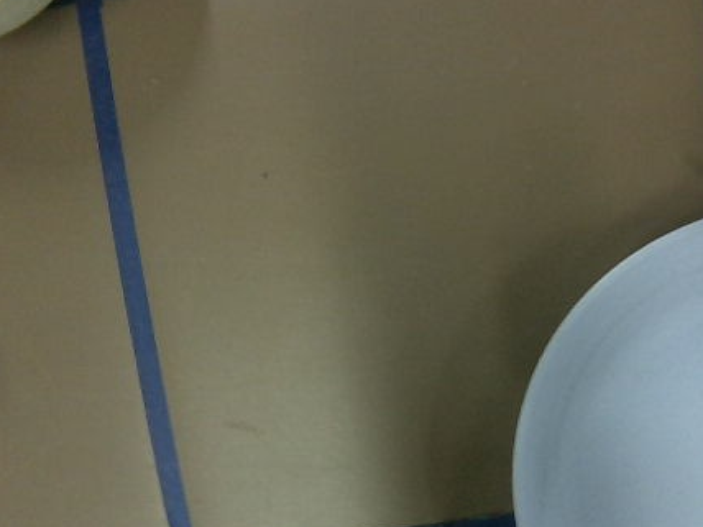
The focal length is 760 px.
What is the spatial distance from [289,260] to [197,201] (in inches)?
1.78

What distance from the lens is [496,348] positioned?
0.971 feet

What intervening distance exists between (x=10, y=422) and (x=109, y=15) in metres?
0.176

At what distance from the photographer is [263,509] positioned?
0.313 metres

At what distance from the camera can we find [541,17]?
295 millimetres

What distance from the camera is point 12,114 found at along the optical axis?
33.4 centimetres

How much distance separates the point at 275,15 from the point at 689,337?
0.205 metres

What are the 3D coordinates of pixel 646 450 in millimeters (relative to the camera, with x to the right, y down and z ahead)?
(112, 71, 279)

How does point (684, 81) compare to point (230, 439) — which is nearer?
point (684, 81)

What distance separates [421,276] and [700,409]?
0.118 metres

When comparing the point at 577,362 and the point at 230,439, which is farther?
the point at 230,439

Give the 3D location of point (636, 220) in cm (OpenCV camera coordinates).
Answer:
(10.9, -1.7, 28.6)

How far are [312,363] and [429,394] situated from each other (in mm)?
49

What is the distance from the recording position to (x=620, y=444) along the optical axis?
0.280 metres

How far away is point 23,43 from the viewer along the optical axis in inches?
13.14

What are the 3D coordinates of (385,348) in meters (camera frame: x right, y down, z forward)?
(0.014, 0.034, 0.305)

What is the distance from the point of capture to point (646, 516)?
278 millimetres

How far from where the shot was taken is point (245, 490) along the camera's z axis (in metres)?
0.314

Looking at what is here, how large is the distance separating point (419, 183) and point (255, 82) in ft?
0.256

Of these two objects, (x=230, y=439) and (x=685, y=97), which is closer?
(x=685, y=97)

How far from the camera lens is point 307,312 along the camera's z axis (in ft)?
1.019
